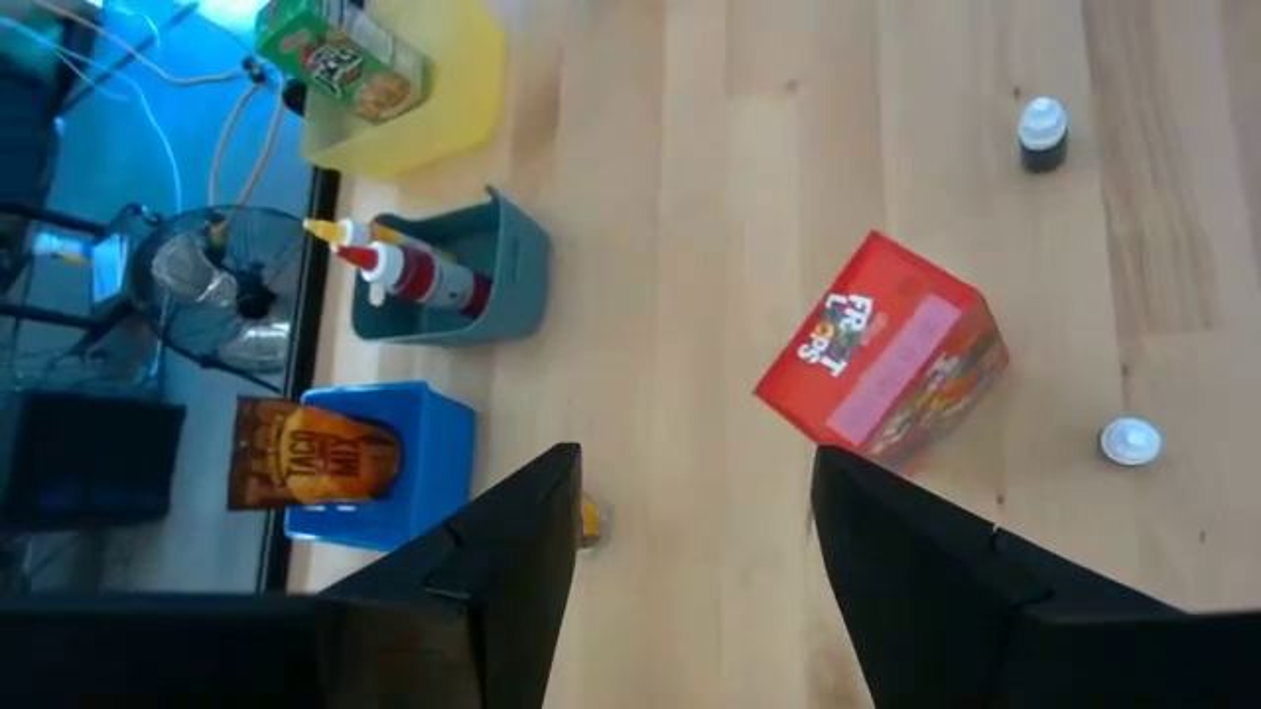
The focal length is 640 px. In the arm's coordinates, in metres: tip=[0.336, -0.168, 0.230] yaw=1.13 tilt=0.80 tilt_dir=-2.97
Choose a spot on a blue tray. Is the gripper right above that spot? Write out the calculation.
Blue tray: pixel (430, 422)
Going straight down, the gripper lands at: (909, 517)
Error right in the picture: about -0.285 m
Error up in the picture: about 0.065 m
Picture right, in the arm's axes = (cos(yaw), sin(yaw)) = (cos(1.13), sin(1.13)) = (0.427, 0.904)
Picture up, in the arm's axes = (-sin(yaw), cos(yaw)) = (-0.904, 0.427)
Move = error right * picture right + error up * picture up = -0.285 * (0.427, 0.904) + 0.065 * (-0.904, 0.427) = (-0.180, -0.230) m
Goal = tip + move = (0.336, -0.168) + (-0.180, -0.230) = (0.156, -0.398) m
Length of the move = sqrt((-0.180)^2 + (-0.230)^2) = 0.292 m
Lined up (within 0.02 m)? 0.292 >= 0.02, so no
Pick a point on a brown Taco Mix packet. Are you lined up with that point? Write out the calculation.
Brown Taco Mix packet: pixel (312, 455)
Going straight down, the gripper lands at: (909, 517)
Error right in the picture: about -0.390 m
Error up in the picture: about 0.048 m
Picture right, in the arm's axes = (cos(yaw), sin(yaw)) = (cos(1.13), sin(1.13)) = (0.427, 0.904)
Picture up, in the arm's axes = (-sin(yaw), cos(yaw)) = (-0.904, 0.427)
Move = error right * picture right + error up * picture up = -0.390 * (0.427, 0.904) + 0.048 * (-0.904, 0.427) = (-0.210, -0.332) m
Goal = tip + move = (0.336, -0.168) + (-0.210, -0.332) = (0.126, -0.500) m
Length of the move = sqrt((-0.210)^2 + (-0.332)^2) = 0.393 m
Lined up (within 0.02 m)? 0.393 >= 0.02, so no
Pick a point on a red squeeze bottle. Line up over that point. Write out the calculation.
Red squeeze bottle: pixel (422, 278)
Going straight down, the gripper lands at: (909, 517)
Error right in the picture: about -0.282 m
Error up in the picture: about 0.160 m
Picture right, in the arm's axes = (cos(yaw), sin(yaw)) = (cos(1.13), sin(1.13)) = (0.427, 0.904)
Picture up, in the arm's axes = (-sin(yaw), cos(yaw)) = (-0.904, 0.427)
Move = error right * picture right + error up * picture up = -0.282 * (0.427, 0.904) + 0.160 * (-0.904, 0.427) = (-0.265, -0.187) m
Goal = tip + move = (0.336, -0.168) + (-0.265, -0.187) = (0.071, -0.355) m
Length of the move = sqrt((-0.265)^2 + (-0.187)^2) = 0.324 m
Lined up before the move (within 0.02 m)? 0.324 >= 0.02, so no
